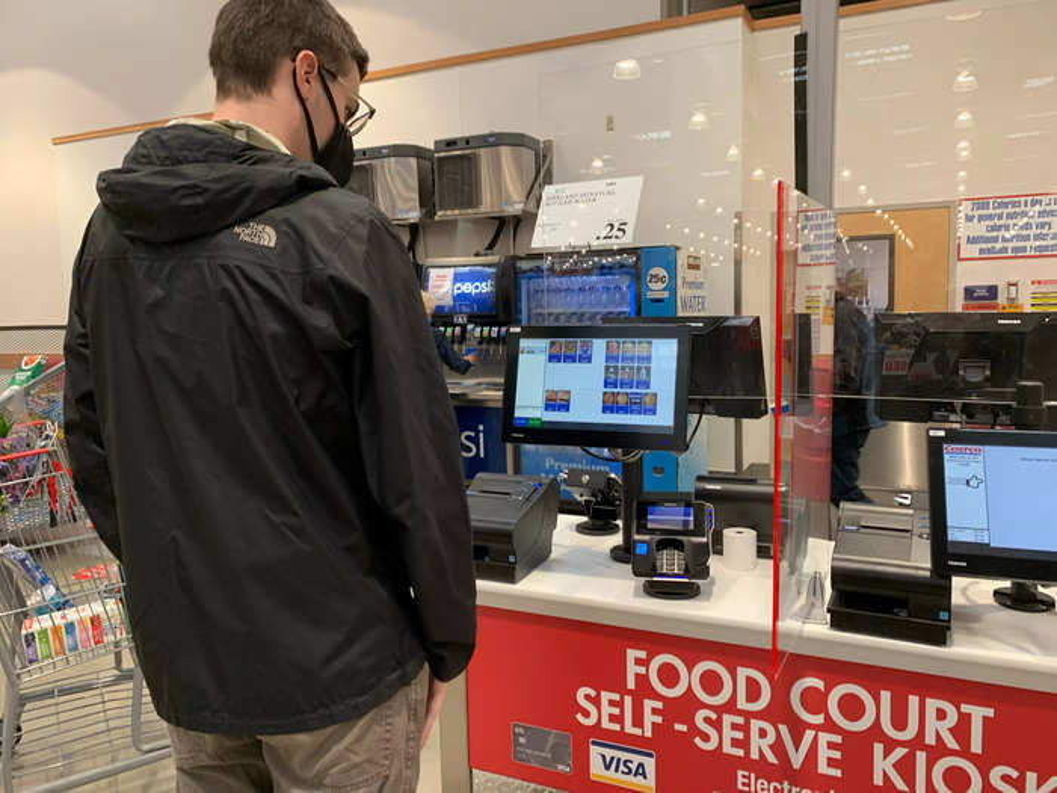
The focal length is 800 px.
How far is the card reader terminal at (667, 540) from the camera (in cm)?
192.7
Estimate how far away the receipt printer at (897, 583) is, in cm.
169.7
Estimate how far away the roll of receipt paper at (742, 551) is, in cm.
204.4
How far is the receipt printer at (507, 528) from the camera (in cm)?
208.8
